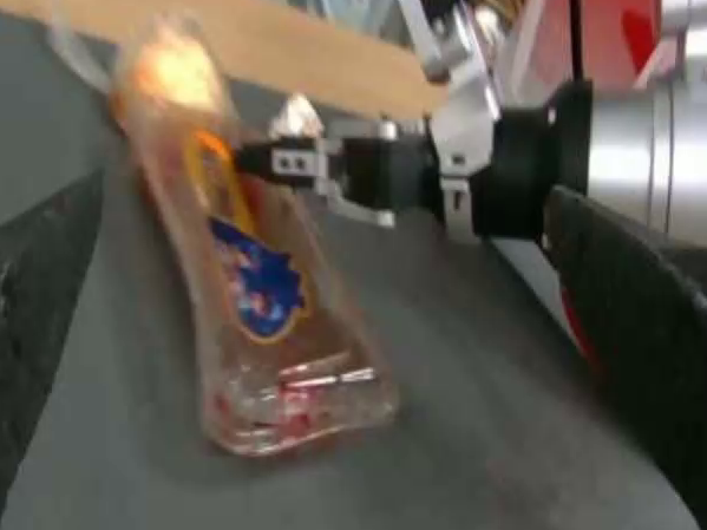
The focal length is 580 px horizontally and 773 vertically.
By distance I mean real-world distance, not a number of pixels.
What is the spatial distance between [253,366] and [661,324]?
8.13 inches

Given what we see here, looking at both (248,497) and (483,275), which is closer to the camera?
(248,497)

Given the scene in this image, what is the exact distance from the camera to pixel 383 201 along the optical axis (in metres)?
0.326

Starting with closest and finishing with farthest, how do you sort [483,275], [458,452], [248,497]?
[248,497]
[458,452]
[483,275]

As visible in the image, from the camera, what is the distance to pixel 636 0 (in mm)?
386

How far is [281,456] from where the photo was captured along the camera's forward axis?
28.3 centimetres

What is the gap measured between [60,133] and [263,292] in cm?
16.9

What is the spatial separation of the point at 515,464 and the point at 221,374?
0.625 feet

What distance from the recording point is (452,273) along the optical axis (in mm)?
483

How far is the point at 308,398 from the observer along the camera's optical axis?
0.286 metres

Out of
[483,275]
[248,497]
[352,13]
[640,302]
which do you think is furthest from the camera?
[352,13]

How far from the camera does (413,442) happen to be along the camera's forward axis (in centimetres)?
33.4

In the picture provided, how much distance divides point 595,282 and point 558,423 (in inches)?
12.67

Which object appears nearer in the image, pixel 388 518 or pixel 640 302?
pixel 640 302

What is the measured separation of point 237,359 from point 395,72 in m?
0.587

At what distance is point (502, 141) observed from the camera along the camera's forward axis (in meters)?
0.310

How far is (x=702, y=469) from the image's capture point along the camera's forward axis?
9.3 centimetres

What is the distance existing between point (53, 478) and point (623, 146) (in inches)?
10.71

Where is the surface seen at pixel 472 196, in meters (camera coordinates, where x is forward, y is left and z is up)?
(0.317, -0.063, 0.029)

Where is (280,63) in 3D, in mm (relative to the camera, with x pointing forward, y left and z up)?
(627, 82, 171)

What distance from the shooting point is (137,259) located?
0.318 meters

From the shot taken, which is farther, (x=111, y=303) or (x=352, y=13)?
(x=352, y=13)

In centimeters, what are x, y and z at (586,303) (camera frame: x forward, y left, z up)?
(11.9, -4.5, -0.5)
